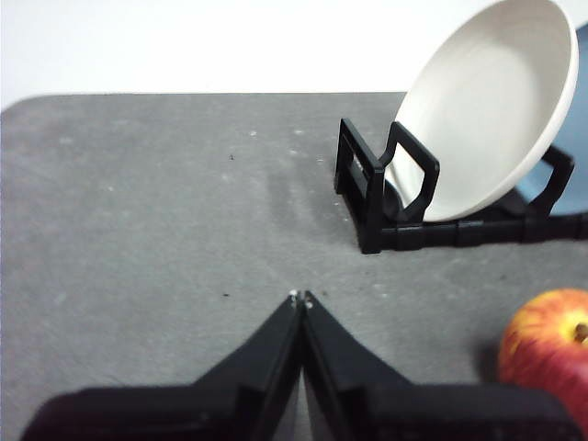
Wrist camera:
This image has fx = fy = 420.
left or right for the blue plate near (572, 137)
Right, judging by the image.
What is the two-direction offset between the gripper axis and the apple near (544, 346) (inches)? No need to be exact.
It's 5 inches right and 2 inches down.
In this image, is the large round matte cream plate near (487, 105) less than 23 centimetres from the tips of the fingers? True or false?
false
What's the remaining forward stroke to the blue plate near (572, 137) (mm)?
Around 314 millimetres forward.
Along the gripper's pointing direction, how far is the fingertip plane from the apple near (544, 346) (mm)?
61 millimetres.
